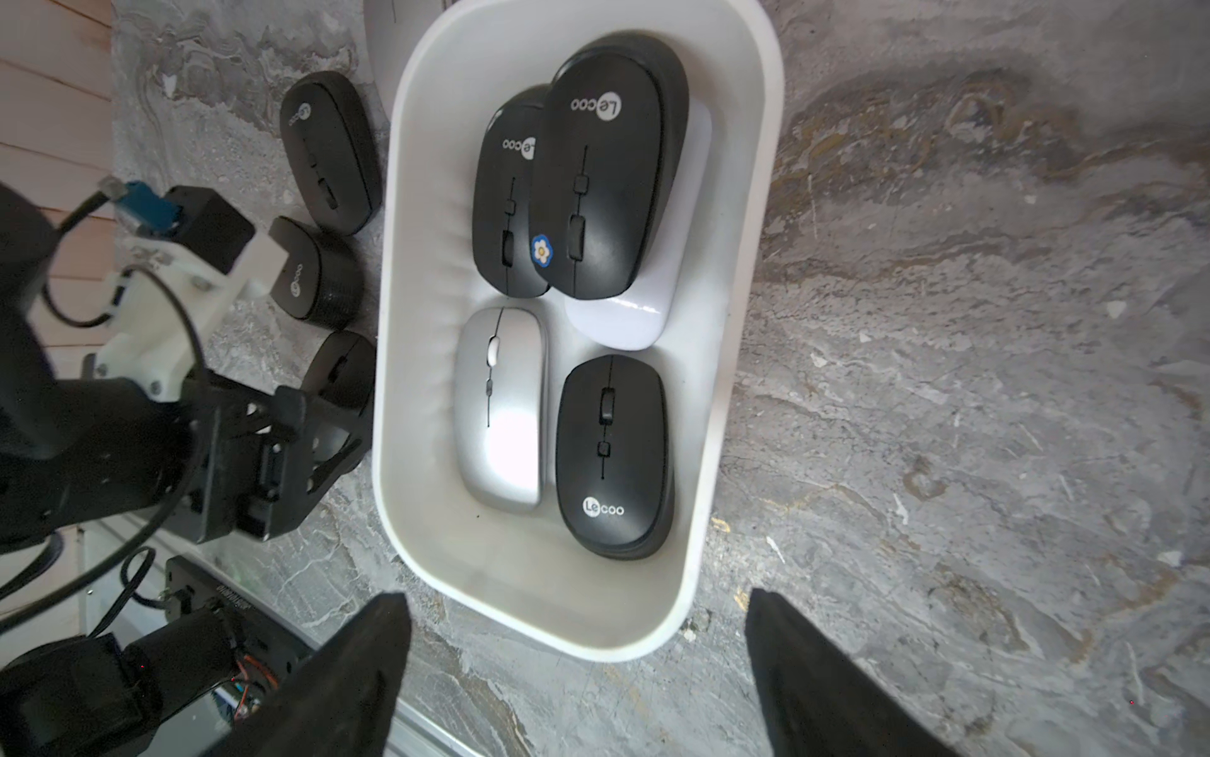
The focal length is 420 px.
Is the flat black mouse located at (x=612, y=460) more than 10 cm in width?

No

Hey, how would you shift the silver mouse located at (x=500, y=405) so it ends up where the flat black mouse located at (x=612, y=460) is? Use the camera's left/right, up/down and forward/back.

5.8 cm right, 2.2 cm down, 2.6 cm back

Moving the stickered black mouse located at (x=609, y=171) toward the white mouse located at (x=655, y=314): up or down, as seen in the picture?

Down

